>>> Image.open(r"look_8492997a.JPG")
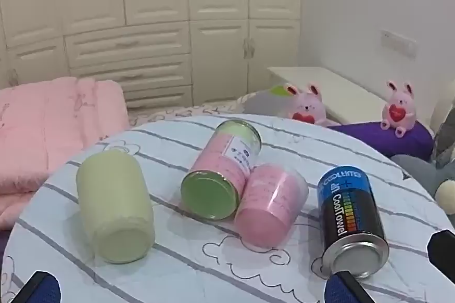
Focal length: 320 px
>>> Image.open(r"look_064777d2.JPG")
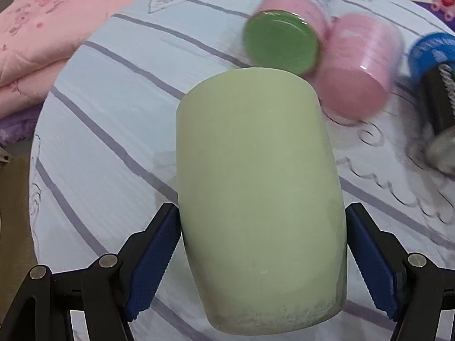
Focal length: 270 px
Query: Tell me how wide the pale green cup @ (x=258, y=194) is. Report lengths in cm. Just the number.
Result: 6.7
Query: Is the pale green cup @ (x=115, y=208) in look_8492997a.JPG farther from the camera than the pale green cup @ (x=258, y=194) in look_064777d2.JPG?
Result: yep
